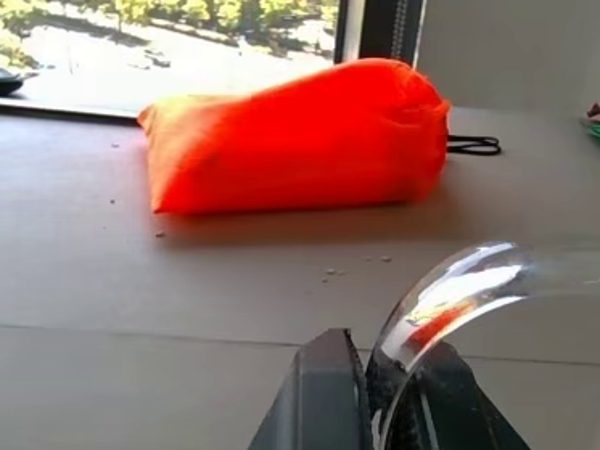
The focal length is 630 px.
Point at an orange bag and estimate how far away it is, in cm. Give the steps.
Pixel: (354, 134)
Edge pixels: (148, 151), (446, 124)
Apparent size = √((446 − 148)² + (151 − 124)²) = 299 px
Physical size ≈ 15.8 cm
Distance from the camera = focal length × physical size ÷ apparent size = 630 × 15.8 ÷ 299 = 33.3 cm
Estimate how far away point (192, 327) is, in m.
0.215
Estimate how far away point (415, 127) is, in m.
0.321
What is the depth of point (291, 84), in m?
0.311
